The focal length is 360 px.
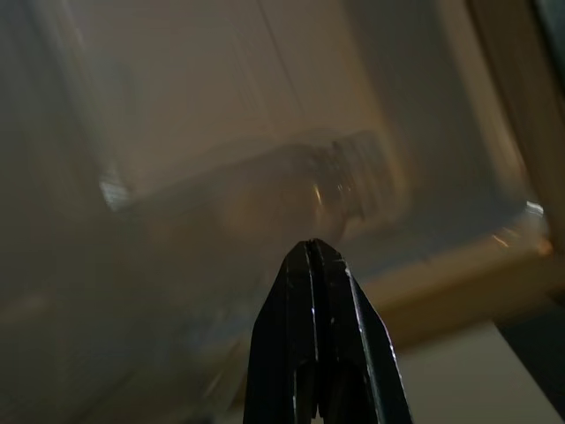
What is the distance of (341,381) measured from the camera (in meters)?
0.066

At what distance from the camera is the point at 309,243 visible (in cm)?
10.2

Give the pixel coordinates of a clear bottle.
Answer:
[291, 190]

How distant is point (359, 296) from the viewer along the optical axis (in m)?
0.079

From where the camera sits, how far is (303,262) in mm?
88

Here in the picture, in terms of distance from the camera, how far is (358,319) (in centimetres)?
7.2

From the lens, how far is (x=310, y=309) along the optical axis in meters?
0.074
